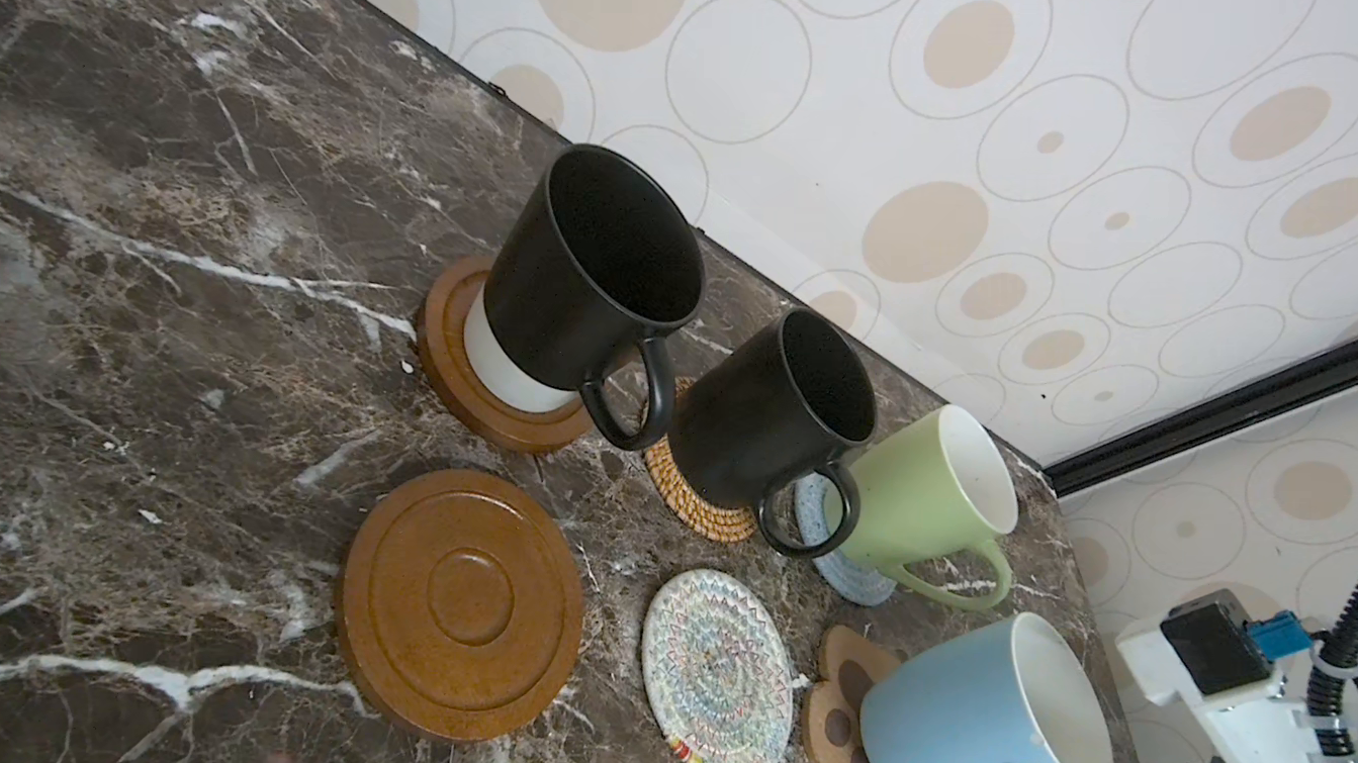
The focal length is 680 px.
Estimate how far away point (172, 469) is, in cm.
25.2
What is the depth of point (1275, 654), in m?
0.27
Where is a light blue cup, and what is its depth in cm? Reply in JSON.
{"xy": [991, 705], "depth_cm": 32.7}
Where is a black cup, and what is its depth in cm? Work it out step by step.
Pixel: (768, 422)
Endpoints: (725, 359), (857, 522)
Apparent span = √((857 − 725)² + (522 − 359)²) = 210 px
Actual span ≈ 11.1 cm
Distance = focal length × actual span / apparent span = 680 × 11.1 / 210 = 35.9 cm
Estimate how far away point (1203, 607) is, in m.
0.28
